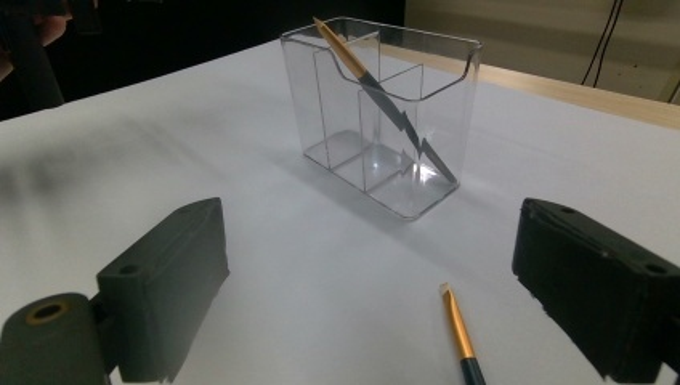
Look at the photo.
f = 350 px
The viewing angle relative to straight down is 52 degrees.
